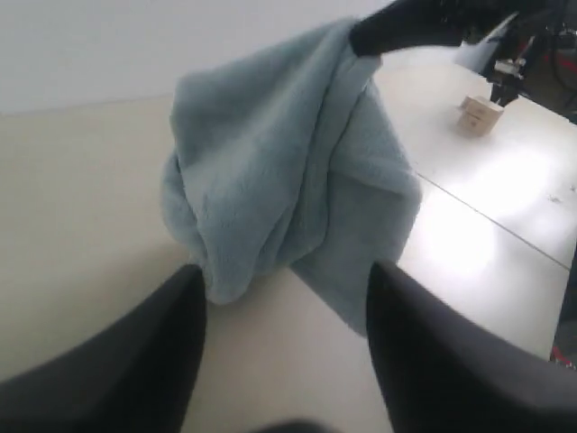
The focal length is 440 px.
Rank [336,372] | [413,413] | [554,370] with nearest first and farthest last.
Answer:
1. [554,370]
2. [413,413]
3. [336,372]

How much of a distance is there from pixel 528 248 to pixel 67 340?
26.97 inches

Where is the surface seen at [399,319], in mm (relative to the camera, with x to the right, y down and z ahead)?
(24, 26, 95)

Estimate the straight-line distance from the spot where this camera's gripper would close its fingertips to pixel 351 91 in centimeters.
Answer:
17.7

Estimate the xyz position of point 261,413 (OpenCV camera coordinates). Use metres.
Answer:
(-0.021, 0.177, 0.364)

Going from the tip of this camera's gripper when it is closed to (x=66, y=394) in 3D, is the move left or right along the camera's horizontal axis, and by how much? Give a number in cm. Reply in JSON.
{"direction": "left", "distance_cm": 3.0}

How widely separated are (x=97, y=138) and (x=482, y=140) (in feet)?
2.951

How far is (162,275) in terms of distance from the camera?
438mm

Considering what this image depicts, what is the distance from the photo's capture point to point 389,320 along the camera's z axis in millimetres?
101

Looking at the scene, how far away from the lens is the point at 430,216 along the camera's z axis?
71.6 cm

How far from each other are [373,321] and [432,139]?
952 millimetres

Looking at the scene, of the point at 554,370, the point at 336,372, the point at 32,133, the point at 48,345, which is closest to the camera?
the point at 554,370

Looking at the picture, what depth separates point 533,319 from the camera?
1.912 feet

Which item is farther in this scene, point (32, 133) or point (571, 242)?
point (571, 242)

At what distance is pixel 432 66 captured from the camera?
1600 mm

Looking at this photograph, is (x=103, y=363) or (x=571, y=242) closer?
(x=103, y=363)

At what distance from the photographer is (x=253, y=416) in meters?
0.360

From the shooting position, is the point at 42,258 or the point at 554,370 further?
the point at 42,258

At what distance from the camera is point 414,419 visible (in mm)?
87

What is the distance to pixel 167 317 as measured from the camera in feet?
0.282

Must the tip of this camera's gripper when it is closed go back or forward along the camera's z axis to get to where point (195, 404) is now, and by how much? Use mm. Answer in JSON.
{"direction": "forward", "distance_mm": 234}

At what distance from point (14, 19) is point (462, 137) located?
927 mm

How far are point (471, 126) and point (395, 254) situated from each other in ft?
3.224

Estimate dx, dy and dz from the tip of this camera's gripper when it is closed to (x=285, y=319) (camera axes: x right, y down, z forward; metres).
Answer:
(-0.003, 0.093, 0.329)

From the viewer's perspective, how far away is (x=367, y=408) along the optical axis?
0.397 meters

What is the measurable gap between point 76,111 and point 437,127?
79.7cm

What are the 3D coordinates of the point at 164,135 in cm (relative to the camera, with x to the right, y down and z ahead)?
(-17.9, -8.9, 65.1)
